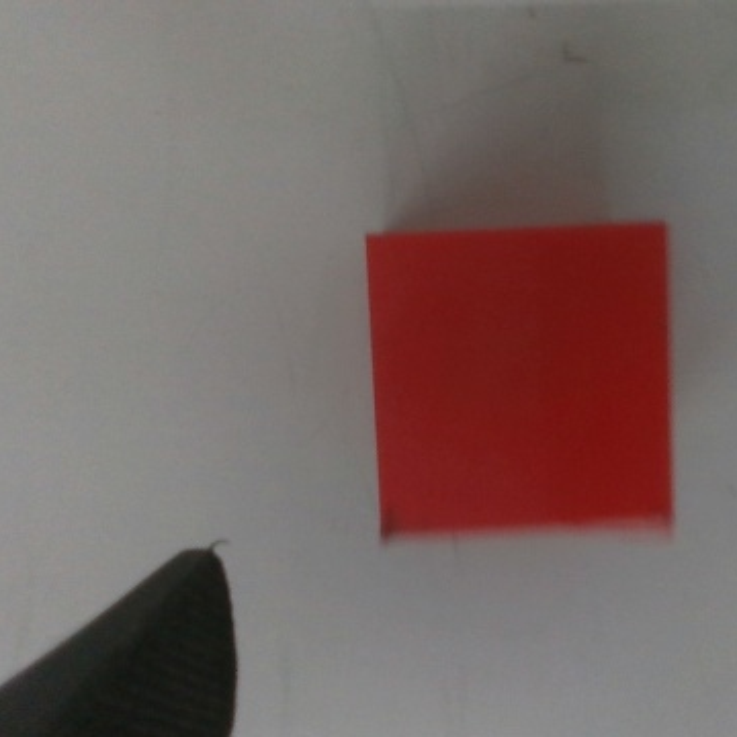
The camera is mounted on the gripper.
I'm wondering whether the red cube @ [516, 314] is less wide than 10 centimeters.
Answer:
yes
